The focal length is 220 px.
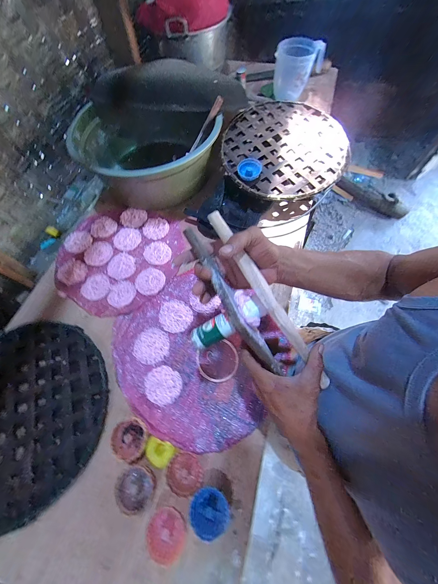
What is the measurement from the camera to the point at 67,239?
60.2 cm

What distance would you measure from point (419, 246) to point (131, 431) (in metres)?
1.701

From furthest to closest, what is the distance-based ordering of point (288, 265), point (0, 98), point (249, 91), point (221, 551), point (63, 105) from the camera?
point (249, 91) → point (63, 105) → point (0, 98) → point (221, 551) → point (288, 265)

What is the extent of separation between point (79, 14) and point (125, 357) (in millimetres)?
965

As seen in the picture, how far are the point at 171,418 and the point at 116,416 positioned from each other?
0.113 m

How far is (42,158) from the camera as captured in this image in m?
0.609

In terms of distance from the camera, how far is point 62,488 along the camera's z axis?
1.297 feet

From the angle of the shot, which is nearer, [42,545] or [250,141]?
[42,545]

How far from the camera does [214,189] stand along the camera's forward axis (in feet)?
2.127

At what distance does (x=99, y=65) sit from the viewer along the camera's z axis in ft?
2.121

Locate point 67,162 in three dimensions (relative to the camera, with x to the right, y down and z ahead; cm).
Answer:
(-51.1, -43.8, 68.4)

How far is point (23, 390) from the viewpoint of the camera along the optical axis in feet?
1.508

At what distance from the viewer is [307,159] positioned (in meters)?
0.585

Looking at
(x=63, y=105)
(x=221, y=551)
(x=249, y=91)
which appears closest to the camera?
(x=221, y=551)

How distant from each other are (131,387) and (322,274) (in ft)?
1.368

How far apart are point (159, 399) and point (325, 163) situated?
2.224 feet

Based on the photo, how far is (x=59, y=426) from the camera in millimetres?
432

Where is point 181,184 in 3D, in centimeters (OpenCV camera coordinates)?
(-10.7, -30.8, 60.3)

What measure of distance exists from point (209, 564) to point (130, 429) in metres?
0.222

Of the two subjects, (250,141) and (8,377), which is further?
(250,141)

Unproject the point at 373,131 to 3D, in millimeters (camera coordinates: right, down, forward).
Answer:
(1004, -1062, 1473)

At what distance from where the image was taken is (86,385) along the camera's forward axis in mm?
462

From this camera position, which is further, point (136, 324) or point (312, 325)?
point (312, 325)
